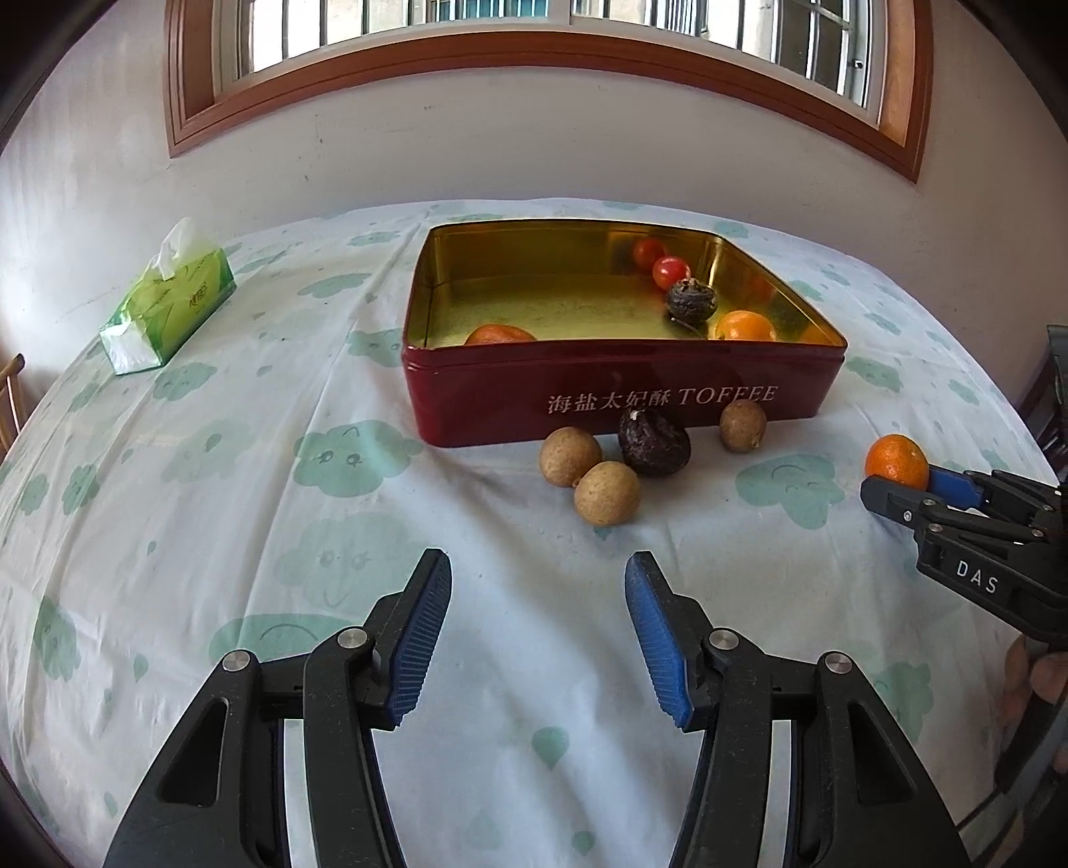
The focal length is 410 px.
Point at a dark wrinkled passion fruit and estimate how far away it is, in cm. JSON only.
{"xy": [654, 447], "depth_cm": 15.8}
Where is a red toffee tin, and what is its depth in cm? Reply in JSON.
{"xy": [606, 350], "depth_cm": 15.7}
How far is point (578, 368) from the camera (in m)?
0.16
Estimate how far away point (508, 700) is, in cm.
11.1
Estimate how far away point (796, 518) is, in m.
0.16
